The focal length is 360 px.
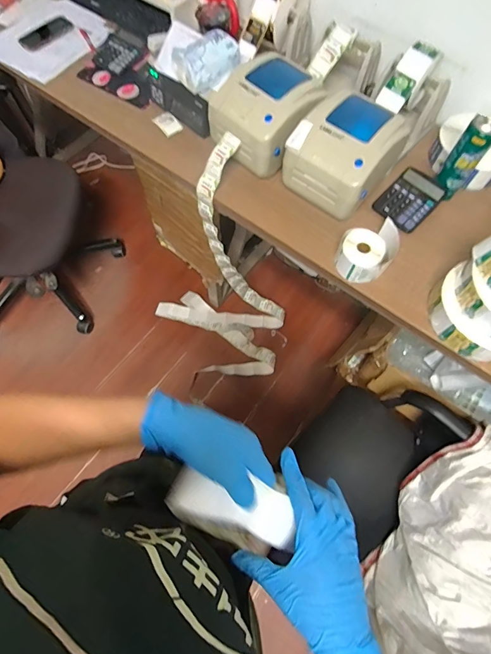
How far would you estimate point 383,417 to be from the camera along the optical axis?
39.86 inches

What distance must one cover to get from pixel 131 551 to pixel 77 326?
1.37 meters

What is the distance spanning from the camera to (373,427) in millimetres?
1018

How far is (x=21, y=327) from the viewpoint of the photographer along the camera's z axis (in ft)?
5.04

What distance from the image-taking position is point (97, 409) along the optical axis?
1.097 feet

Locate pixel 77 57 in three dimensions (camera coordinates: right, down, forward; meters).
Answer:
(-0.507, -0.814, 1.099)

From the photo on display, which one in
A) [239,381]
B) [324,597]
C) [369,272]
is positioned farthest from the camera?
[239,381]

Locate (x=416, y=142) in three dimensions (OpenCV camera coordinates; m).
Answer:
(0.449, -0.484, 0.956)

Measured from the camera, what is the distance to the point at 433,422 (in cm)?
94.0

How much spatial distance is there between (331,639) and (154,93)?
1.18 metres

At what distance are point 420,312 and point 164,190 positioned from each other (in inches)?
30.89

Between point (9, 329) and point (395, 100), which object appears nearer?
point (395, 100)

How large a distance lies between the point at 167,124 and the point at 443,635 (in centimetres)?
132.2

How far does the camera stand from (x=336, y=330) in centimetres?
160.1

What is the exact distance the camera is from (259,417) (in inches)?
56.43

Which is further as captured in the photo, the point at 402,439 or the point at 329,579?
the point at 402,439

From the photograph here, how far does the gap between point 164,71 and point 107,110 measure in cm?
22.9

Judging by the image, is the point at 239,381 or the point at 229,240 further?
the point at 239,381

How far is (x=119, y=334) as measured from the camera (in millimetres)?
1550

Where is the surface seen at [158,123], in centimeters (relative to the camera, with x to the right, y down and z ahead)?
(-23.7, -55.6, 99.4)

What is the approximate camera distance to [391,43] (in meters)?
0.99

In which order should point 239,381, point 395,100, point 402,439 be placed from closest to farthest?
point 395,100 < point 402,439 < point 239,381

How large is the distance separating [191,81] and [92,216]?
98.4 centimetres
